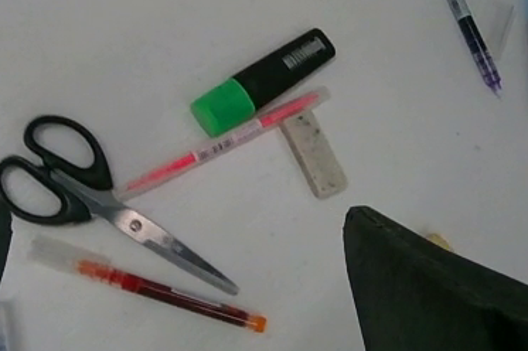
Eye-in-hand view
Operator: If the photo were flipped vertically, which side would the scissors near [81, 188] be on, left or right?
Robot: left
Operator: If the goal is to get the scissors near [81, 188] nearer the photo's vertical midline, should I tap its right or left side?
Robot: left
